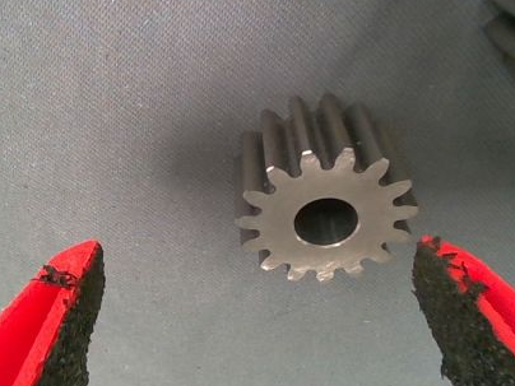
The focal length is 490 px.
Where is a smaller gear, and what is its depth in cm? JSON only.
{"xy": [324, 198], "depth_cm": 10.7}
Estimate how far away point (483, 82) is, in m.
0.119
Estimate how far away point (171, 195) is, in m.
0.138
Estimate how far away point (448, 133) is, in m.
0.126
